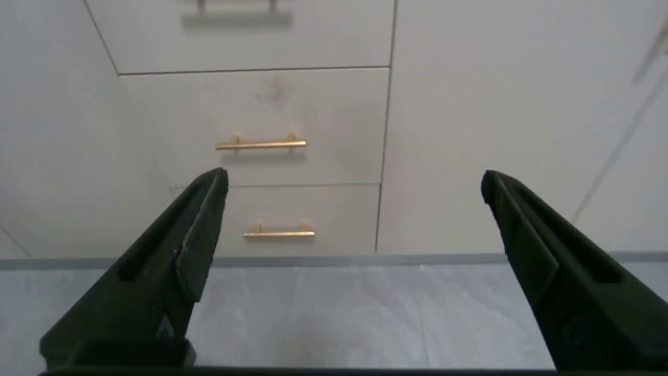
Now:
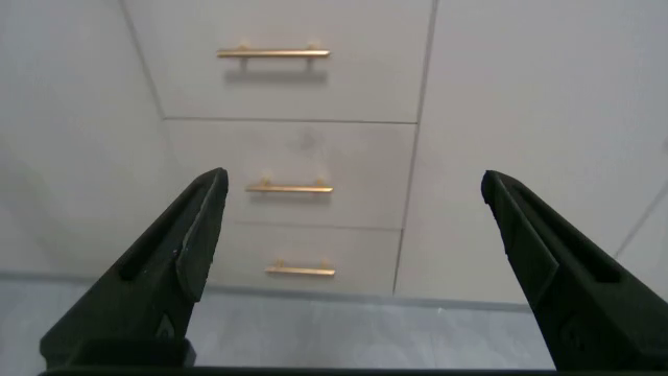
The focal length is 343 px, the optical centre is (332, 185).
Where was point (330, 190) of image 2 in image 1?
[304, 143]
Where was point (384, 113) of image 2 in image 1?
[355, 57]
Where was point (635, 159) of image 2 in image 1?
[606, 96]
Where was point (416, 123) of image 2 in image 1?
[389, 67]
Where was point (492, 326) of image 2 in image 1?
[473, 278]
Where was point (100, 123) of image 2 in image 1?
[49, 84]
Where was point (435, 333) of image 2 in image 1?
[419, 289]
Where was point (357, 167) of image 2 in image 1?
[331, 119]
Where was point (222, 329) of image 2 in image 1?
[205, 301]
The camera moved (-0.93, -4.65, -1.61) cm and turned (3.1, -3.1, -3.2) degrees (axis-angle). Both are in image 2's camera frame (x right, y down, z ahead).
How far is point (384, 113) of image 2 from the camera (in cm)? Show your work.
Same point in image 1: (355, 57)
Lens distortion: small
With the camera's turn undone = (355, 57) rotated by (-3.1, 3.1, 3.2) degrees = (380, 79)
Shift in y = 79 − 113 = -34 px
Pixels from centre = 79 − 185 = -106 px
Depth = (focal length × move down − pixels from centre × move ahead) / shift = (343 × (-4.65) − (-106) × (-1.61)) / (-34) = (-1594.95 − 170.66) / (-34) = -1765.61 / (-34) = 51.9 cm
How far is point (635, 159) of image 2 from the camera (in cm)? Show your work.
Same point in image 1: (606, 96)
Lens distortion: small
With the camera's turn undone = (606, 96) rotated by (-3.1, 3.1, 3.2) degrees = (639, 128)
Shift in y = 128 − 159 = -31 px
Pixels from centre = 128 − 185 = -57 px
Depth = (focal length × move down − pixels from centre × move ahead) / shift = (343 × (-4.65) − (-57) × (-1.61)) / (-31) = (-1594.95 − 91.77) / (-31) = -1686.72 / (-31) = 54.4 cm
